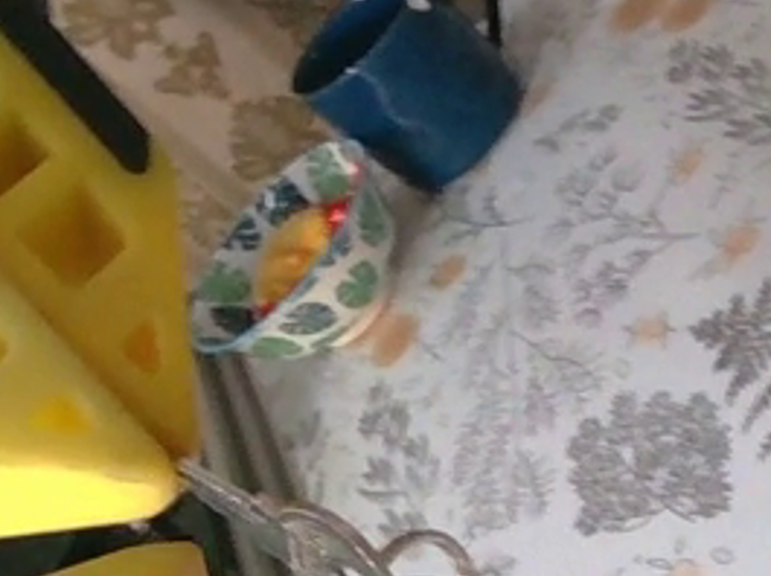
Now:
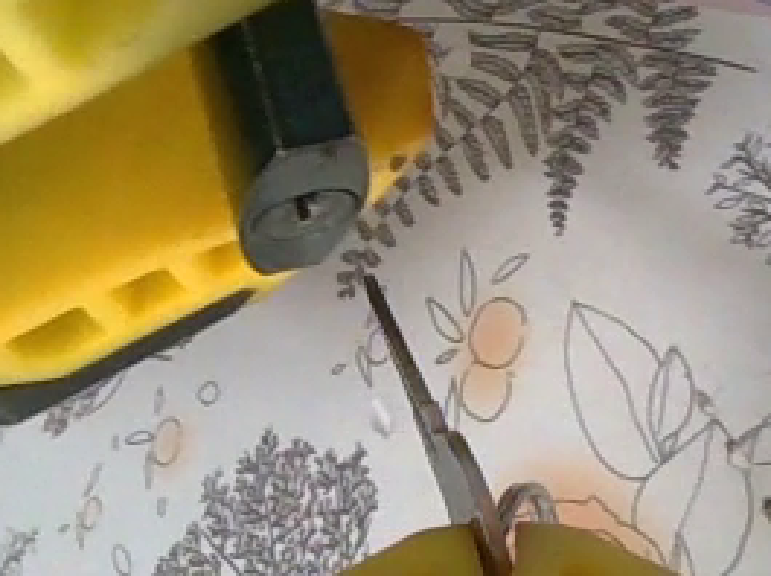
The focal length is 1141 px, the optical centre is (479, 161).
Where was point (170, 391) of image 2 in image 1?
[689, 543]
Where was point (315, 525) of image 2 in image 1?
out of view
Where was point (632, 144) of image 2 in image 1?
out of view
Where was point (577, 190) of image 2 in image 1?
out of view
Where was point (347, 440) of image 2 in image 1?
out of view
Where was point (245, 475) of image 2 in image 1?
out of view
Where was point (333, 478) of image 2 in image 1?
out of view
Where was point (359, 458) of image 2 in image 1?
out of view
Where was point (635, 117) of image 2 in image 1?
out of view
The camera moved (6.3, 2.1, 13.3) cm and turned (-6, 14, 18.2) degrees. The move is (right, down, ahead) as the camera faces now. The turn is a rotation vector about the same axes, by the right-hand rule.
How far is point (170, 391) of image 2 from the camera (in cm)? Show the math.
Match in image 1: (689, 543)
Lens distortion: small
Without the rotation = (689, 543) rotated by (6, -14, -18.2) degrees = (495, 371)
Shift in x = 495 - 170 = 325 px
Pixels from centre = 495 - 479 = 16 px
Depth = (focal length * move right - pixels from centre * move ahead) / shift = (1141 * 6.3 - 16 * 13.3) / 325 = (7188.3 - 212.8) / 325 = 6975.5 / 325 = 21.5 cm
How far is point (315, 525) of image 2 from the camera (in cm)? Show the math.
Match in image 1: out of view, so can't triangulate
Depth by eye ≈ 17.3 cm
